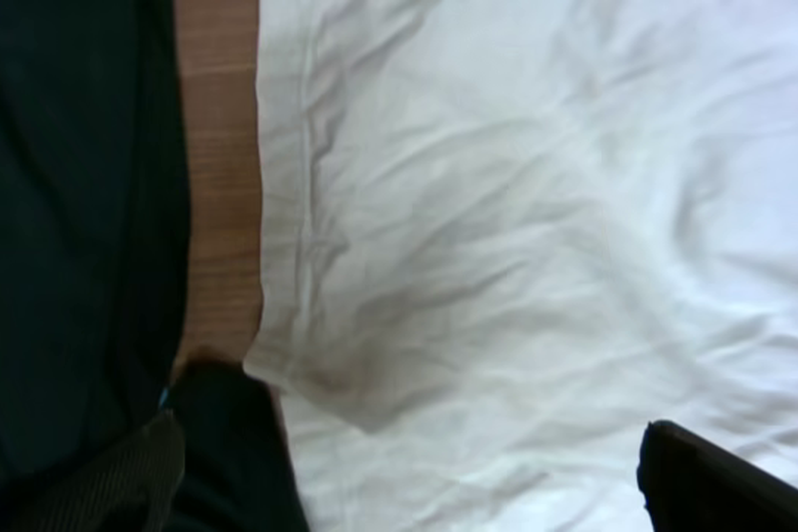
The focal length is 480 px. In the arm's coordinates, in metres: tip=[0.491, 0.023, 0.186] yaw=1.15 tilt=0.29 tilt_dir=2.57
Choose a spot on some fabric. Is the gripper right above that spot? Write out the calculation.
Fabric: pixel (575, 222)
Where the gripper would land: (398, 268)
Offset right in the picture ≈ 0.104 m
Offset up in the picture ≈ 0.028 m
Picture right, in the arm's axes = (cos(yaw), sin(yaw)) = (cos(1.15), sin(1.15)) = (0.408, 0.913)
Picture up, in the arm's axes = (-sin(yaw), cos(yaw)) = (-0.913, 0.408)
Move = offset right × picture right + offset up × picture up = 0.104 × (0.408, 0.913) + 0.028 × (-0.913, 0.408) = (0.017, 0.106) m
New position = tip + move = (0.491, 0.023) + (0.017, 0.106) = (0.508, 0.129) m
Distance to move = √(0.017² + 0.106²) = 0.107 m
Lined up (within 0.02 m)? 0.107 ≥ 0.02, so no
